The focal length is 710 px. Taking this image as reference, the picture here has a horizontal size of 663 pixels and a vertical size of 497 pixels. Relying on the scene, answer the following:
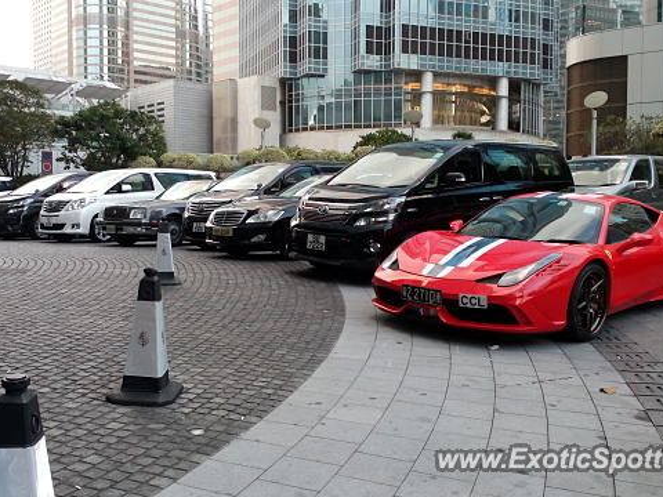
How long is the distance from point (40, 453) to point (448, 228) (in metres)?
8.13

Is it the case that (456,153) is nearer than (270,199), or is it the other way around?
(456,153)

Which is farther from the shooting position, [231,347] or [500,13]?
[500,13]

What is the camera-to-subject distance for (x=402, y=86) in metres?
78.0

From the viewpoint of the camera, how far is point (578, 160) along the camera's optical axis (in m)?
14.1

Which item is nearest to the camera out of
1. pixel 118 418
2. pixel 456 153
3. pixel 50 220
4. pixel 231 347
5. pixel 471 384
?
pixel 118 418

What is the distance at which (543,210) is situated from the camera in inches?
294

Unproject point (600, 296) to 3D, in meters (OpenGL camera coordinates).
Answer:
(2.52, -0.45, -6.69)

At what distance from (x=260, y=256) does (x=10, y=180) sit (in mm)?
12611

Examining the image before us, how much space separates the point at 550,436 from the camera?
409 cm

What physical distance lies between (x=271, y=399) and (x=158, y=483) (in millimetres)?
1360

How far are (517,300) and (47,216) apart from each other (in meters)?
13.7

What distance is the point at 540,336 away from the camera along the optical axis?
6.77 metres

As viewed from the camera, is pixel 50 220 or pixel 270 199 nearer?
pixel 270 199

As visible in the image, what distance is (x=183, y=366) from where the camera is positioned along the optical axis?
547cm

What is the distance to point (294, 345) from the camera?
620cm

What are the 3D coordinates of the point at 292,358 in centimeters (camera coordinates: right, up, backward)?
(-32, -89, -578)

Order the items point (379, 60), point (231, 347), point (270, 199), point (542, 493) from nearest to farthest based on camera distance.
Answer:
point (542, 493)
point (231, 347)
point (270, 199)
point (379, 60)

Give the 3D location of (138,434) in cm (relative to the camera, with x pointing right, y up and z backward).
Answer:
(-111, -107, -408)

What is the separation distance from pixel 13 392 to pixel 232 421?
2.12 m

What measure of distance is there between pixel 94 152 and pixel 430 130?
36913 mm

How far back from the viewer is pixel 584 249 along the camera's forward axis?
6.59 meters

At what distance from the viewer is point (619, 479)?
355cm
